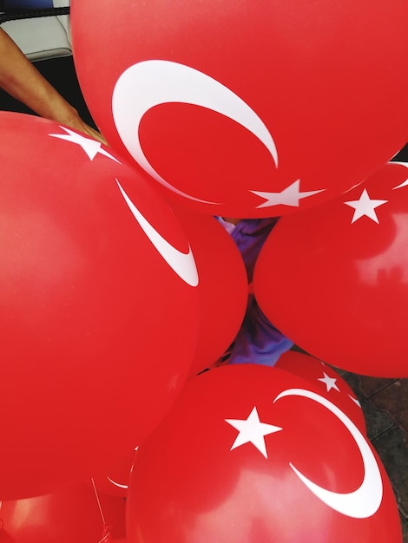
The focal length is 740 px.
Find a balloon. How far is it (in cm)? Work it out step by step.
Position in the image: (214, 285)
Edge pixels: (207, 216), (214, 362)
Size in the image = sqrt((214 - 207)^2 + (362 - 216)^2) = 146 px
Real size: about 15.0 cm
Depth = focal length * real size / size in the image = 740 * 15.0 / 146 = 76.0 cm
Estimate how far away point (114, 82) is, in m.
0.592
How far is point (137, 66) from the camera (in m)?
0.570
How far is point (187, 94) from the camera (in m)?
0.568
